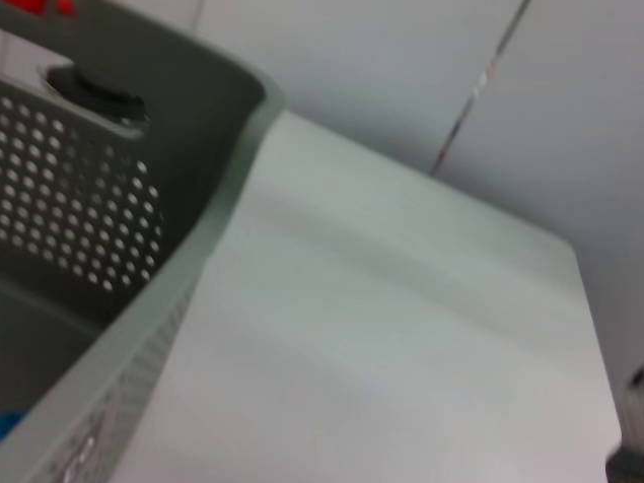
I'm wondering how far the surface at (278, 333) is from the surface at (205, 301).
Around 5.7 cm, point to point.
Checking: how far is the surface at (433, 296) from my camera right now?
Around 56.9 cm.
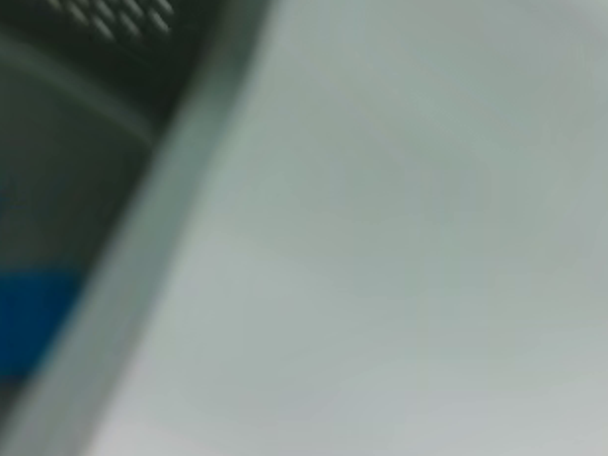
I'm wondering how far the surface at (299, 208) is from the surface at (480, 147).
Around 7.3 cm, point to point.
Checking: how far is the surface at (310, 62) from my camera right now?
Around 43.7 cm.
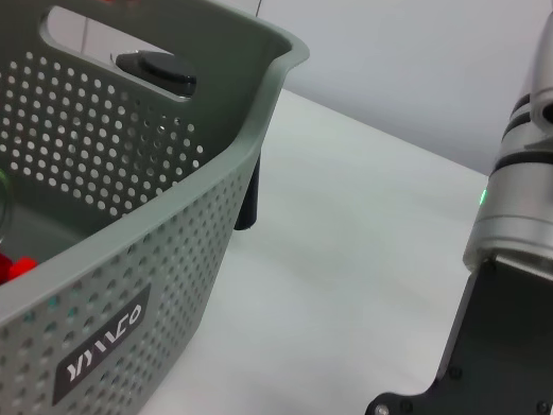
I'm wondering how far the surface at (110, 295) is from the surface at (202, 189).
Around 5.2 cm, point to point.
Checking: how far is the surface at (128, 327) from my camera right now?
Around 25.3 cm.
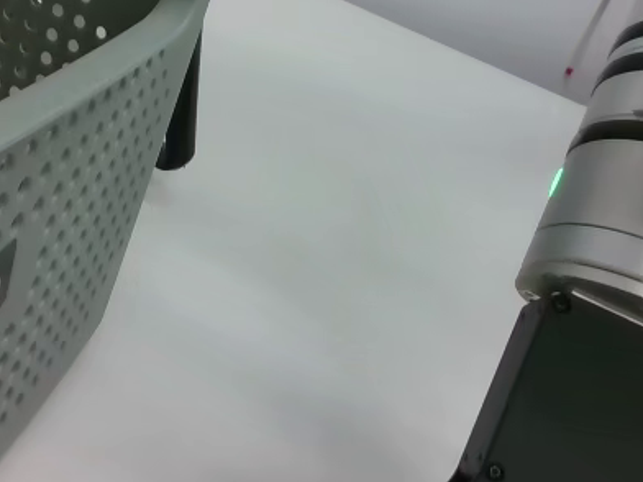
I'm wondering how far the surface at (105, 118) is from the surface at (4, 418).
Around 9.9 cm, point to point.
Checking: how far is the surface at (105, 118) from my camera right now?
Around 25.7 cm.
